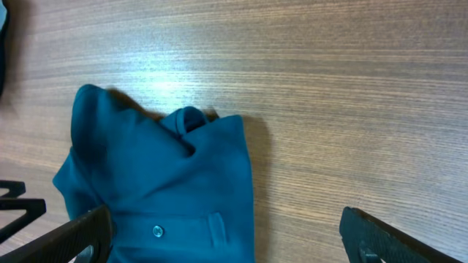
Question: How far from the tips of my gripper is the blue knit fabric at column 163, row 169 in centimeters?
Answer: 15.6

